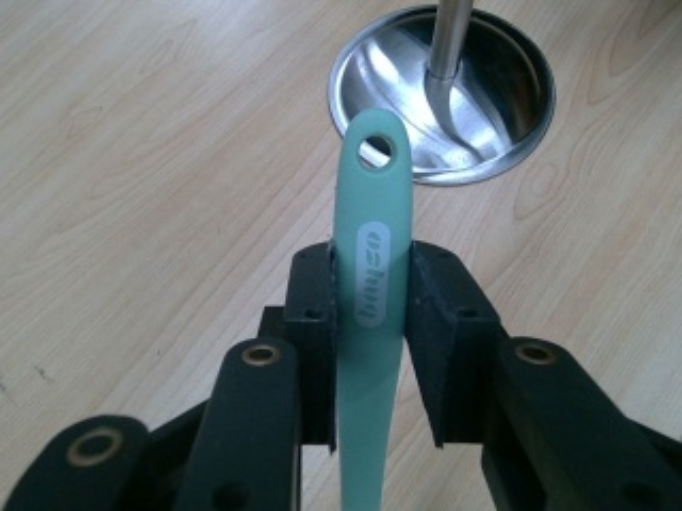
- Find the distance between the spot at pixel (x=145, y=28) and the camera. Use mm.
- About 347 millimetres.
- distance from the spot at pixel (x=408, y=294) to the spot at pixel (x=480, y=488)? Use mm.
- About 163 millimetres.
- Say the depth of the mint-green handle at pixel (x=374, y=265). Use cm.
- About 10.3 centimetres.
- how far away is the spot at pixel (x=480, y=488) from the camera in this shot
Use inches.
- About 8.9 inches.
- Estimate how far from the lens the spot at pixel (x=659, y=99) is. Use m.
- About 0.298 metres.
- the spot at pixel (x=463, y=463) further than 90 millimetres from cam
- Yes.
